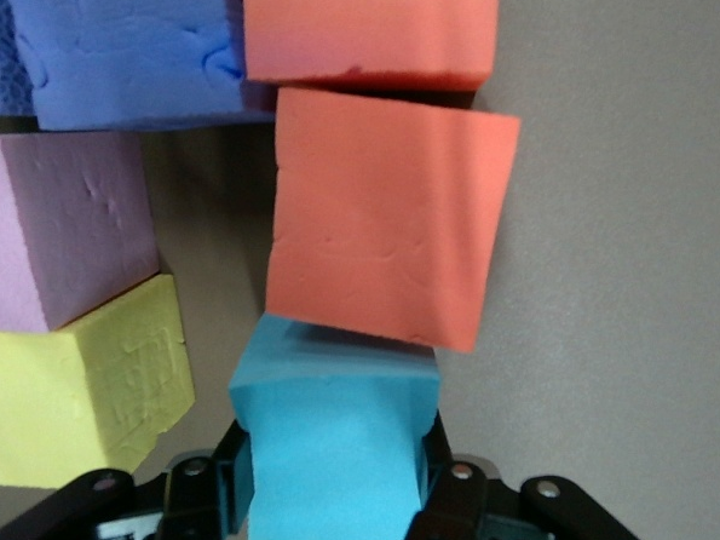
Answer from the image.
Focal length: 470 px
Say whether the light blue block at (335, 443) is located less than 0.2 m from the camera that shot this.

yes

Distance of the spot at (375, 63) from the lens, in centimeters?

10.8 cm

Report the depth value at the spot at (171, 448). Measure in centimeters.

22.9 cm

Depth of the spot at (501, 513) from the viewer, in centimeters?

10.6 cm

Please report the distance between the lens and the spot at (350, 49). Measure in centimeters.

10.7 cm

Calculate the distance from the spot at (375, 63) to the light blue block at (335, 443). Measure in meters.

0.100 m

